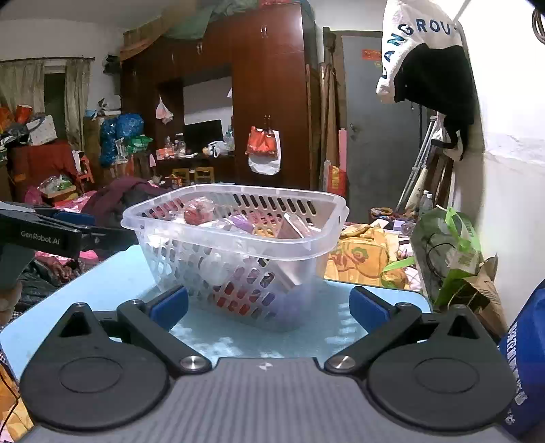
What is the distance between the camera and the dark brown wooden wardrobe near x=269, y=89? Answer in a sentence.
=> Judging by eye, the dark brown wooden wardrobe near x=269, y=89 is 219 cm from the camera.
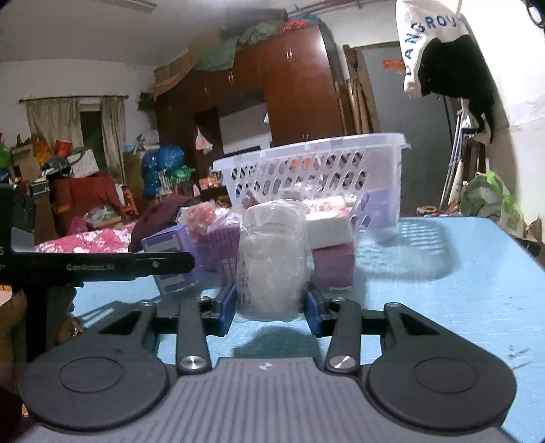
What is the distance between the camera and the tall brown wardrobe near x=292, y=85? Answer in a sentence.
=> Judging by eye, the tall brown wardrobe near x=292, y=85 is 233 cm from the camera.
